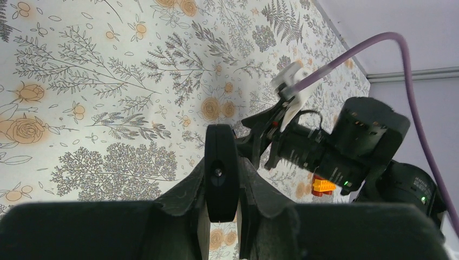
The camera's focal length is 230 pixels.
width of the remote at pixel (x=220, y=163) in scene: 14 millimeters
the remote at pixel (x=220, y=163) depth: 94 millimeters
